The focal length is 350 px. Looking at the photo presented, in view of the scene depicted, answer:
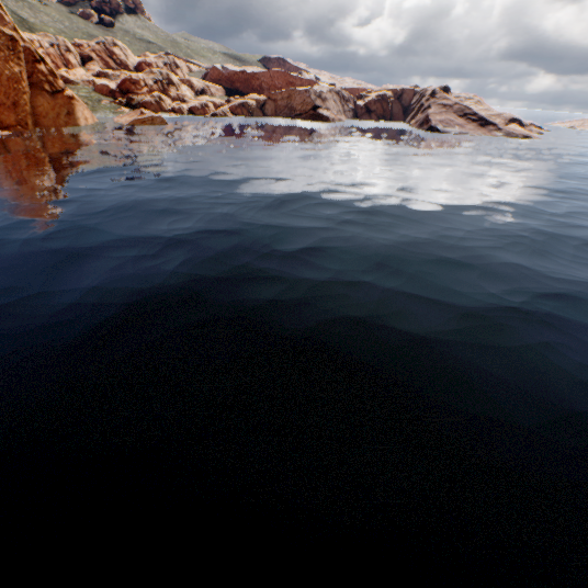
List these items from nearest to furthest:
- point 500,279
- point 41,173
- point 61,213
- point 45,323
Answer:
point 45,323 → point 500,279 → point 61,213 → point 41,173

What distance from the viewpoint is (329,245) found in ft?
76.1

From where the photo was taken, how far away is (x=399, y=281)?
19484mm

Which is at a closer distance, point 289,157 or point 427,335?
point 427,335

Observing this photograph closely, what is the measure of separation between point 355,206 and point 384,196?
529 cm

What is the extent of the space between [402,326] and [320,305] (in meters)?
3.72

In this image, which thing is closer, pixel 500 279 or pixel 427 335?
pixel 427 335

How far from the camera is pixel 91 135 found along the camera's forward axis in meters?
55.3

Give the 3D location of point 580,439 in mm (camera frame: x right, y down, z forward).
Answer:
(8837, 4505, 10981)

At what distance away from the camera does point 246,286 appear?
17544 millimetres

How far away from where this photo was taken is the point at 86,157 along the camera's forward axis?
41.2 m

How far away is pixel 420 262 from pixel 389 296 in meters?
5.35

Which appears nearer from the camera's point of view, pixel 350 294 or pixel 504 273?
pixel 350 294

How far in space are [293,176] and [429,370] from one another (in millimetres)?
31617

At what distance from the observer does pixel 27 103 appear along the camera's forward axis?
55178 mm

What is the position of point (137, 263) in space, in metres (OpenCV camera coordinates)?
(-8.50, -1.62, 18.81)

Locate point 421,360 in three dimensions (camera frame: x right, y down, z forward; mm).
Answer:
(4928, 2590, 13693)

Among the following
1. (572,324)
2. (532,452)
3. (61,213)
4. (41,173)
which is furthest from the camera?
(41,173)

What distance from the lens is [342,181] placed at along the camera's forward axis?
129 ft

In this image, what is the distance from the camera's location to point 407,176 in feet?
146

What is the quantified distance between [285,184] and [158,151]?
848 inches

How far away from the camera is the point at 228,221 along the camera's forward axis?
2568 cm

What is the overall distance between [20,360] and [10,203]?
65.7 feet
